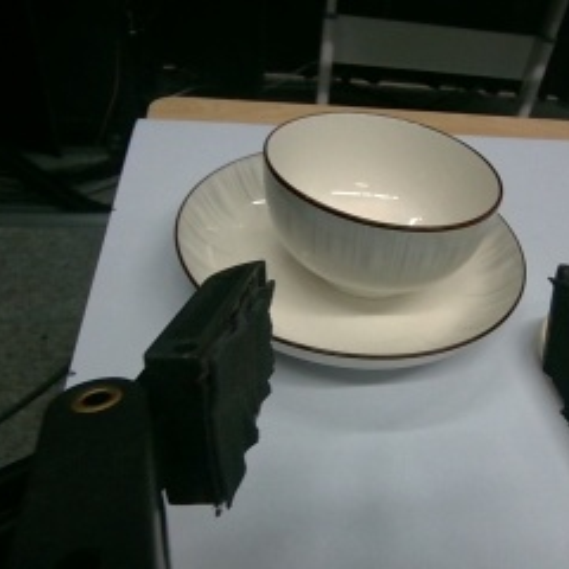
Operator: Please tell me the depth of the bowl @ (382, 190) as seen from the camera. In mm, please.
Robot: 304 mm
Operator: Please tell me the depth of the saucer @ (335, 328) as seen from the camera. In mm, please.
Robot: 247 mm
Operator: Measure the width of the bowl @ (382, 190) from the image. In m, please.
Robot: 0.107 m
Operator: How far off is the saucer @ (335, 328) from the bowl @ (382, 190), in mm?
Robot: 99 mm
